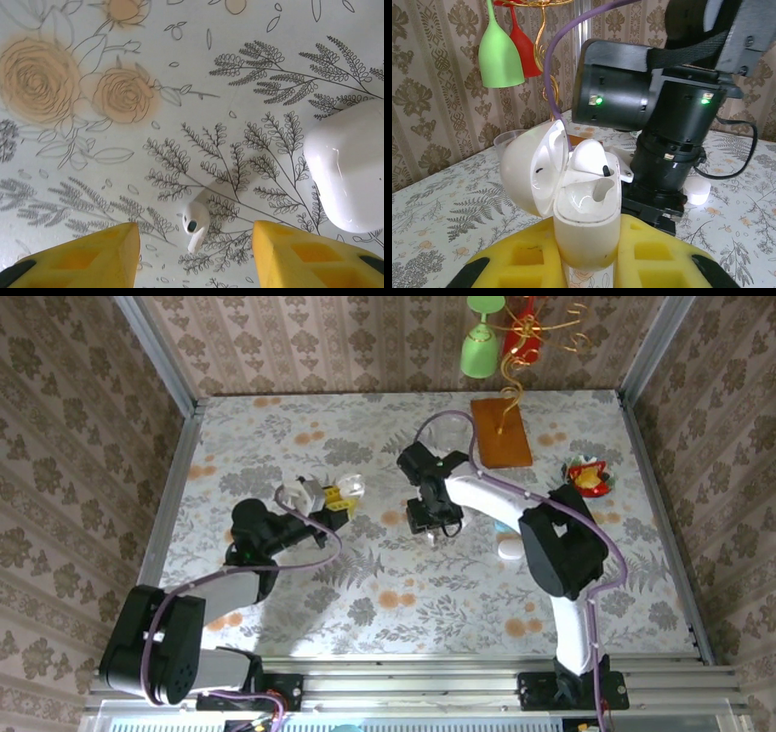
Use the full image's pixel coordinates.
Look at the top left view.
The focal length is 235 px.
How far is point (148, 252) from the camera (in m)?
0.134
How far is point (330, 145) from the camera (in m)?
0.098
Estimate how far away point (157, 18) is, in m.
0.103
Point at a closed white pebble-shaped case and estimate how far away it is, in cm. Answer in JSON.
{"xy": [351, 168], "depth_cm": 9.7}
